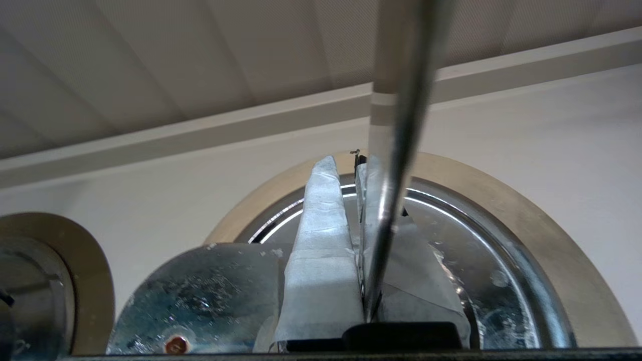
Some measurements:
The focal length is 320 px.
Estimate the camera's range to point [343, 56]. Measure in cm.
Approx. 28 cm.

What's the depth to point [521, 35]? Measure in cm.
Approx. 27 cm.

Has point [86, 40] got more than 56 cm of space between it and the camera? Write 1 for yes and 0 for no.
0

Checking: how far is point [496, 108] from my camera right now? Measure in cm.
Approx. 28 cm.

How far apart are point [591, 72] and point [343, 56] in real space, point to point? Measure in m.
Approx. 0.22 m.

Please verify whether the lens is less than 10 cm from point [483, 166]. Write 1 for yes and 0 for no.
0

